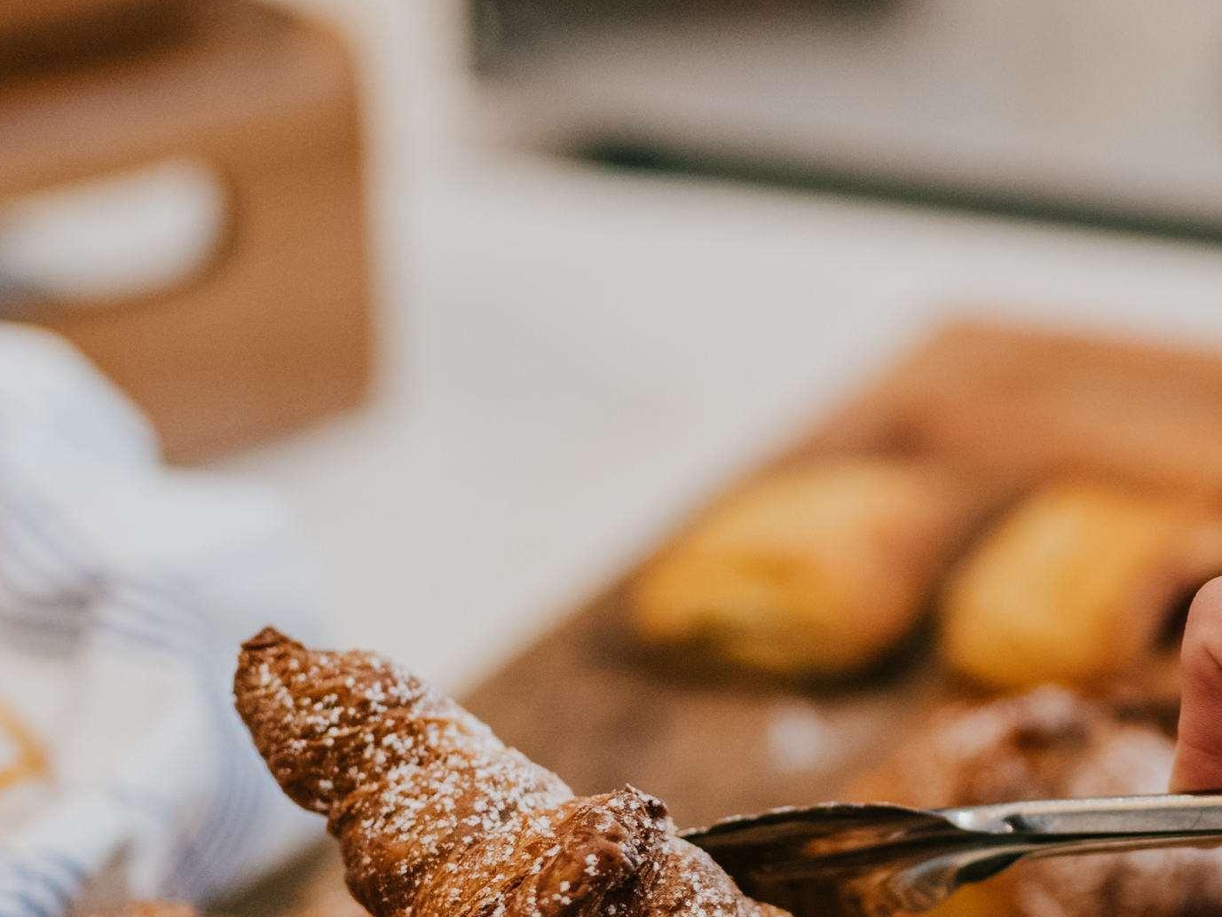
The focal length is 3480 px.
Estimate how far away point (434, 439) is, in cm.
108.9
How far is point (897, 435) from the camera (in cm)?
97.0
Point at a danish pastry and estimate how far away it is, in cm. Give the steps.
Pixel: (805, 566)
Edge pixels: (634, 628), (975, 508)
Size in the image = √((975 − 634)² + (628 − 508)²) = 361 px
Physical size ≈ 9.0 cm
Distance = focal length × physical size ÷ size in the image = 3480 × 9.0 ÷ 361 = 86.8 cm
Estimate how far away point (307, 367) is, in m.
1.054
